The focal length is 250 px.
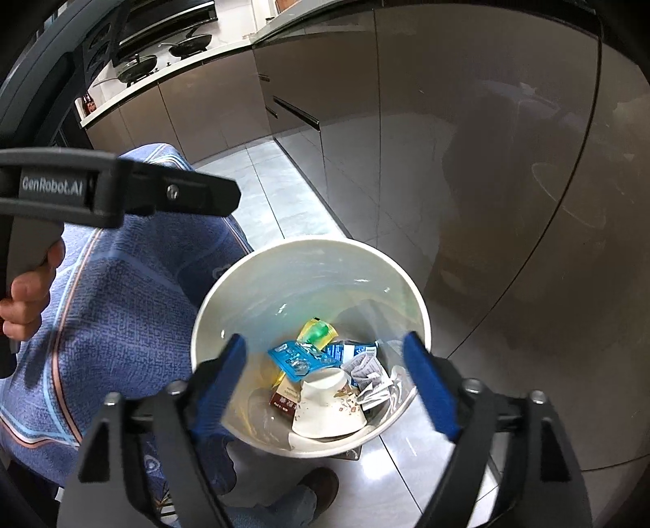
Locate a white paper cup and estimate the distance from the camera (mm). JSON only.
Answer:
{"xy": [329, 402], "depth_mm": 248}

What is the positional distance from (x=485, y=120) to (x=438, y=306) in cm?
35.6

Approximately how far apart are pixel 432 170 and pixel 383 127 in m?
0.137

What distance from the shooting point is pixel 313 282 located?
28.9cm

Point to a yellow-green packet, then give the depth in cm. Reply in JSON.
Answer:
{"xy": [319, 331], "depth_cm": 34.4}

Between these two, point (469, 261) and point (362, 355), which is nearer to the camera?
point (362, 355)

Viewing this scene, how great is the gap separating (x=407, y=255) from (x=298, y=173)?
91.9 cm

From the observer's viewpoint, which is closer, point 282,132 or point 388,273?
point 388,273

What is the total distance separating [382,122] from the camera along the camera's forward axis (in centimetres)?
38.0

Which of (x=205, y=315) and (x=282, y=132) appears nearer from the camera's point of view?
(x=205, y=315)

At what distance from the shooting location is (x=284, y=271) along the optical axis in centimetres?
26.7

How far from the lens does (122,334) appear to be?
0.128 meters

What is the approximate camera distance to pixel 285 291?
0.959 feet

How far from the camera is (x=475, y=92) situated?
0.597 feet

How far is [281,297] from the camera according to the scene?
11.69 inches

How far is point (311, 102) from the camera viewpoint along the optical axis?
642 millimetres

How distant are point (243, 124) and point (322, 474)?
1.834 m

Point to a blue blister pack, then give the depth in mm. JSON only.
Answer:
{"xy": [295, 358], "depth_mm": 292}

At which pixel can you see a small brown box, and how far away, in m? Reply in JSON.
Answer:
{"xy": [282, 396], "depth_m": 0.295}

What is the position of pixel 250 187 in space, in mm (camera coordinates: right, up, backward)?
(-399, 428, -1205)

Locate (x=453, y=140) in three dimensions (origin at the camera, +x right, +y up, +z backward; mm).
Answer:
(158, 163, -255)
